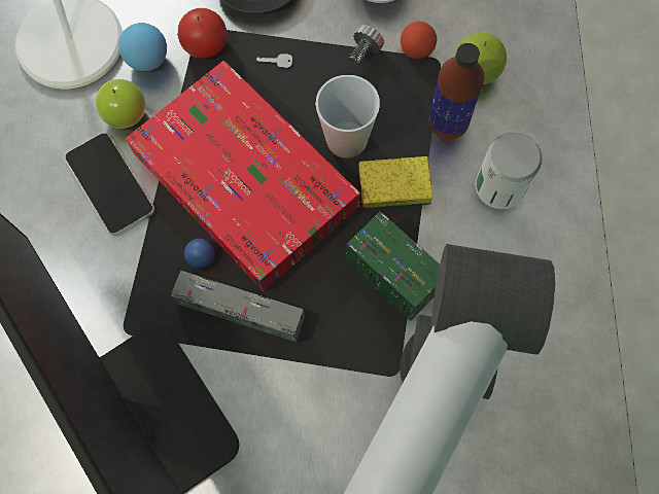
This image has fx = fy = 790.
depth order the box seen at 393,265 vs the surface at 68,87 - farther: surface at 68,87
Euclidean the surface at 286,262–the bottle seen at 456,93 (cm): 33
depth reading for the ball seen at 199,253 (cm): 110
the bottle seen at 456,93 depth (from camera) (cm): 108
range to the surface at 286,262 (cm): 111
the surface at 374,286 z-depth (cm): 112
the surface at 399,189 observed depth (cm): 115
